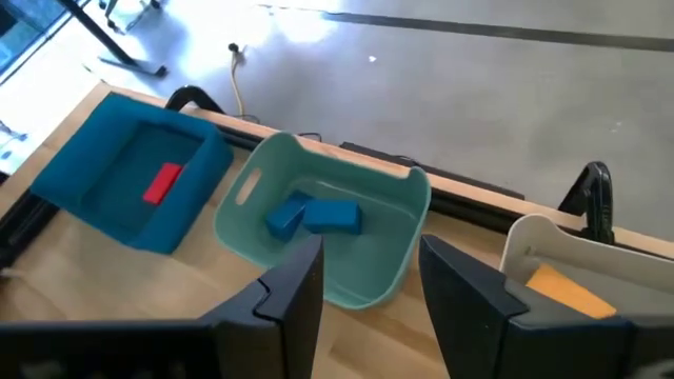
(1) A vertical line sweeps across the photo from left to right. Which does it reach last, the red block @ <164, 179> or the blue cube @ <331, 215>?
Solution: The blue cube
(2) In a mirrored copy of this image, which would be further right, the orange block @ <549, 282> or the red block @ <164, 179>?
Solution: The red block
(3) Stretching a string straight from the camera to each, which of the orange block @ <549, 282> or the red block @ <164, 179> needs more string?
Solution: The red block
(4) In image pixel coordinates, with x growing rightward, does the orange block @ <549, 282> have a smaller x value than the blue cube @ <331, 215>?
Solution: No
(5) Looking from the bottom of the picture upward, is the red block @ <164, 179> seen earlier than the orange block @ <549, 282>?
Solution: No
